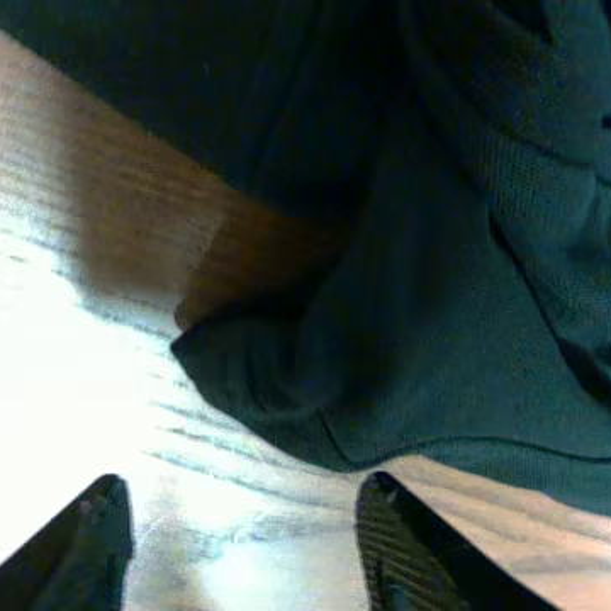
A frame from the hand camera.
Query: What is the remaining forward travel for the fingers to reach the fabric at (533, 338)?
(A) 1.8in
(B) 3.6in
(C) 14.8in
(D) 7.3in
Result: A
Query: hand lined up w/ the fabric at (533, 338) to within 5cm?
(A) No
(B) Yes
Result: A
